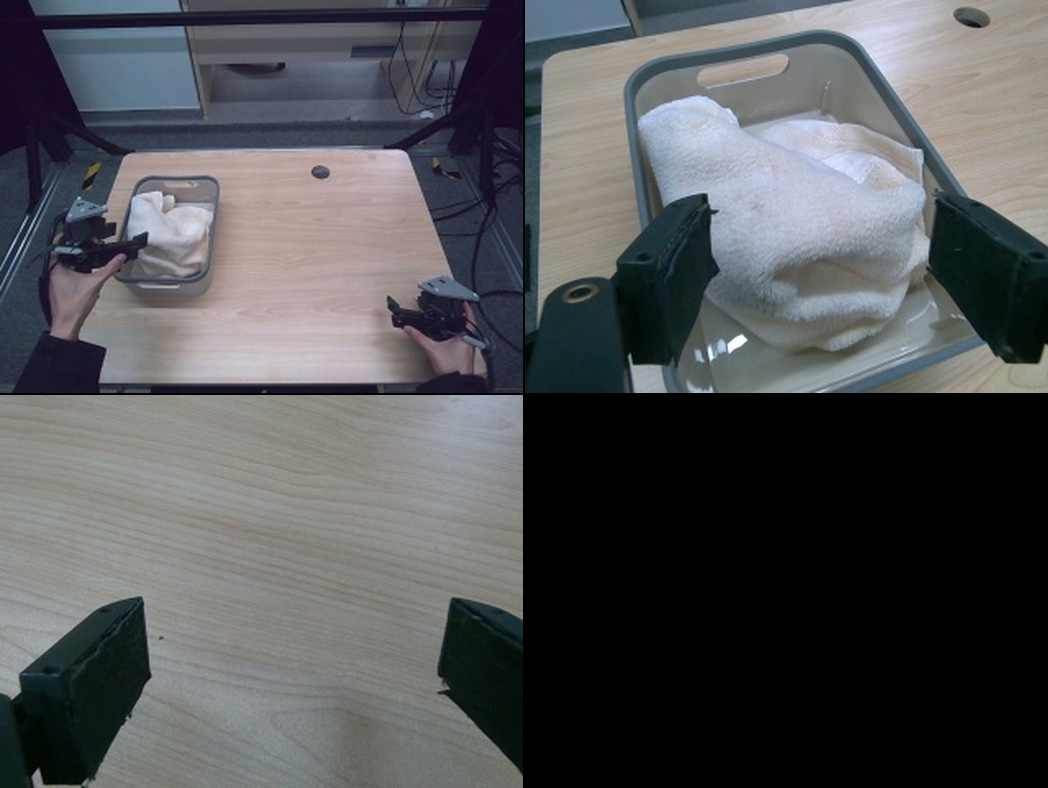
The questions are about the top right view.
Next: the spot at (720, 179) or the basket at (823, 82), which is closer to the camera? the spot at (720, 179)
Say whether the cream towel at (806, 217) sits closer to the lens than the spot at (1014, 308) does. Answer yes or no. no
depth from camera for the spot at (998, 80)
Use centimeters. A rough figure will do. approximately 42 cm
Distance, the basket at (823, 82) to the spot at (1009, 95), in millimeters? approximately 227 mm
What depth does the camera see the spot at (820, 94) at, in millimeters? approximately 359 mm
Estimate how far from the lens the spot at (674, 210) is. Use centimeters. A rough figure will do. approximately 9 cm
